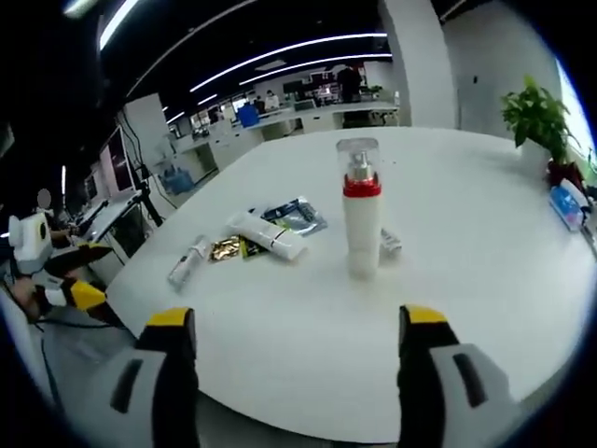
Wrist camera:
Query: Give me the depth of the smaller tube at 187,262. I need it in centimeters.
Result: ~31.0 cm
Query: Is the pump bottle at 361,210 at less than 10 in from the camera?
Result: yes
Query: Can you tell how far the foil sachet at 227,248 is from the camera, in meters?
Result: ~0.354 m
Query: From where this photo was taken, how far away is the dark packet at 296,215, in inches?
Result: ~15.2 in
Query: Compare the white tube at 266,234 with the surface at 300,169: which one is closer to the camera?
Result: the white tube at 266,234
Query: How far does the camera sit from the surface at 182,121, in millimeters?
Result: ~4491 mm
